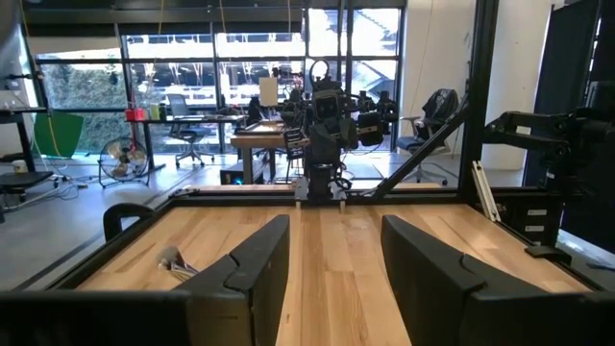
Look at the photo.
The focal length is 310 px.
**Question:** How much distance separates the camera from the spot at pixel <406, 44>? I need it in metres.
**Answer:** Maybe 3.88 m.

**Question:** How much distance separates the camera from the spot at pixel <440, 65>? I need it in metres.
**Answer:** Maybe 3.91 m.

**Question:** How much distance separates the camera from the spot at pixel <429, 293>? I need it in metres.
**Answer:** Maybe 0.07 m.

**Question:** How much distance separates the camera from the spot at pixel <105, 123>? I need it in metres.
**Answer:** Maybe 3.97 m.

**Question:** How much distance separates the camera from the spot at pixel <199, 175>? I need it in metres.
**Answer:** Maybe 3.95 m.

**Question:** How much distance separates the camera from the spot at pixel <569, 41>? I need it in metres.
**Answer:** Maybe 2.09 m.

**Question:** What's the distance from my viewpoint to the spot at pixel <45, 216>? I need it in metres.
**Answer:** The spot at pixel <45, 216> sits about 2.82 m away.

**Question:** Estimate the true distance between the spot at pixel <105, 123> and the spot at pixel <199, 175>. I need it in metres.
**Answer:** Around 1.40 m, point to point.

